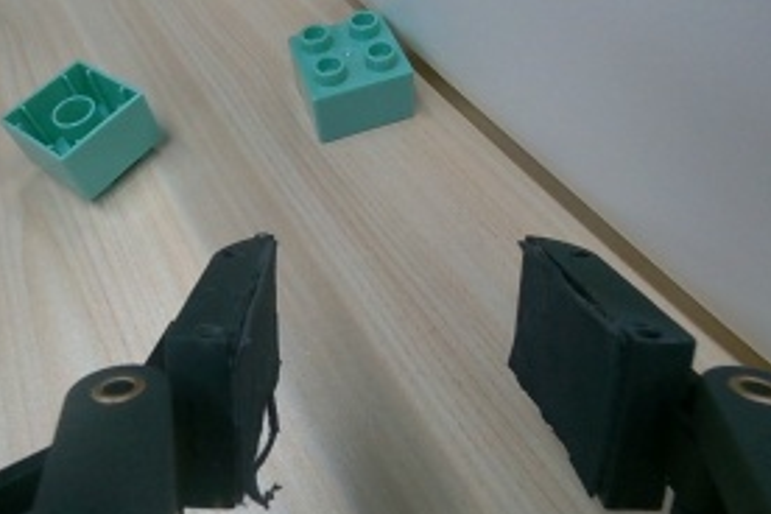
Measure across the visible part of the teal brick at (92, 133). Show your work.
Real span ~ 3.7 cm
Edges: (49, 85), (125, 170)
Apparent span = sqrt((125 - 49)**2 + (170 - 85)**2) = 114 px
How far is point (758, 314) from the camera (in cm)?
12.5
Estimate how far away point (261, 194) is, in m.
0.183
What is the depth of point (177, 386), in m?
0.070
